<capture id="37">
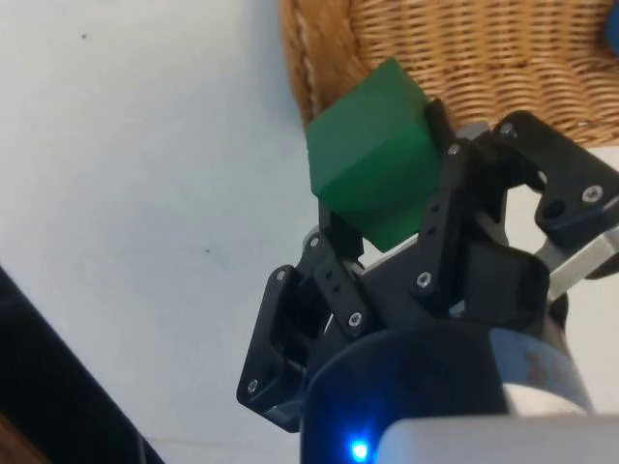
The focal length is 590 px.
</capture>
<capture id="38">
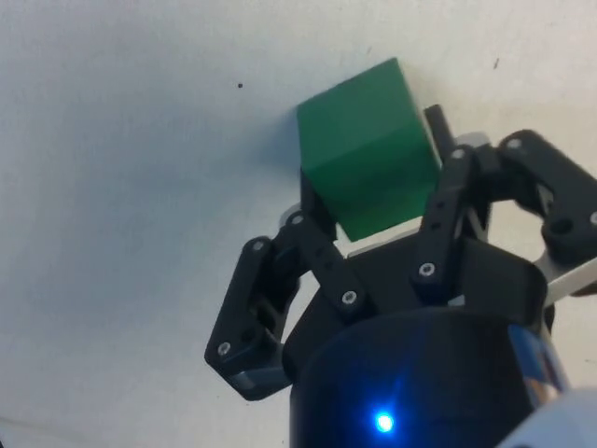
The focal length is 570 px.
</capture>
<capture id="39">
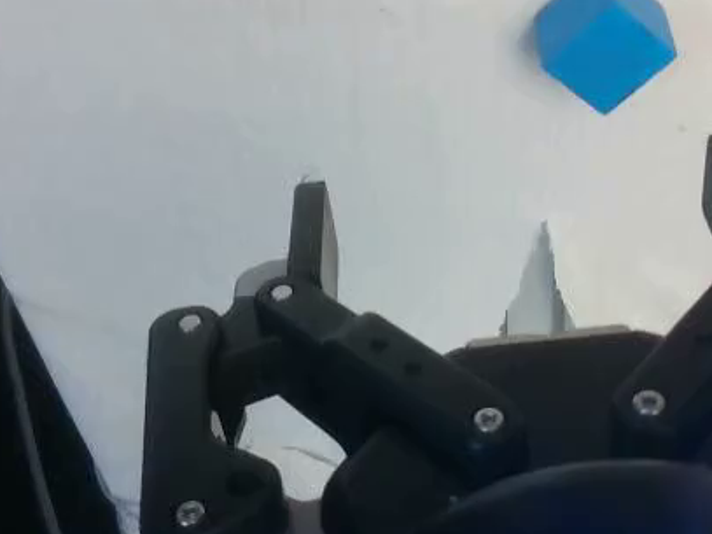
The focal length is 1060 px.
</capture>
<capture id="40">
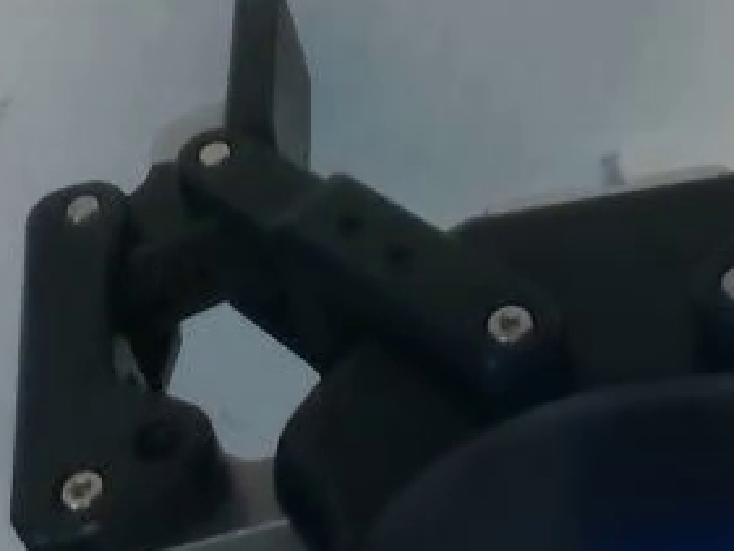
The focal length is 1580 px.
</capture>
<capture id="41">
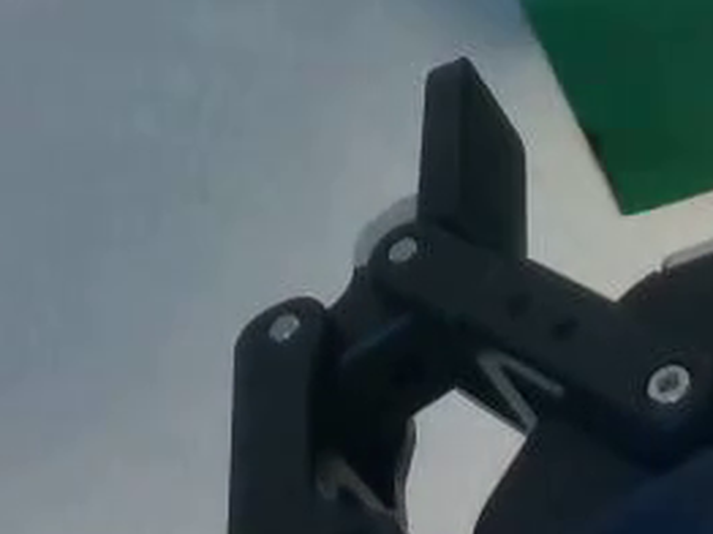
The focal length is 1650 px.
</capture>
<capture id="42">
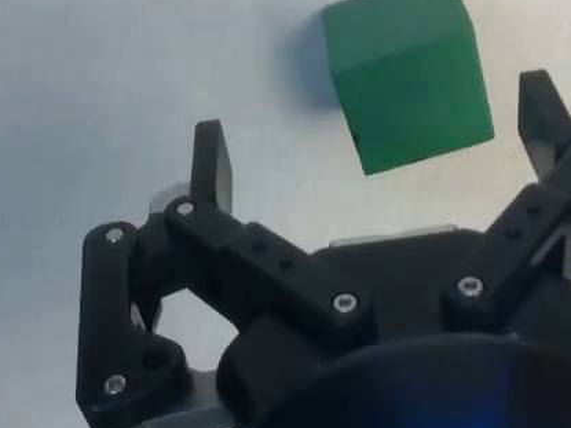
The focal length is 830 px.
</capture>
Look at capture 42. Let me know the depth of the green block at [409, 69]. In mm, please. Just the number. 290
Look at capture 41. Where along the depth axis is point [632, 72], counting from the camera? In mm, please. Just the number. 240
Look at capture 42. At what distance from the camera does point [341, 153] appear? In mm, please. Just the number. 373
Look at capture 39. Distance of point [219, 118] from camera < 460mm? No.
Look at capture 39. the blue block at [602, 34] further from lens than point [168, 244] No.
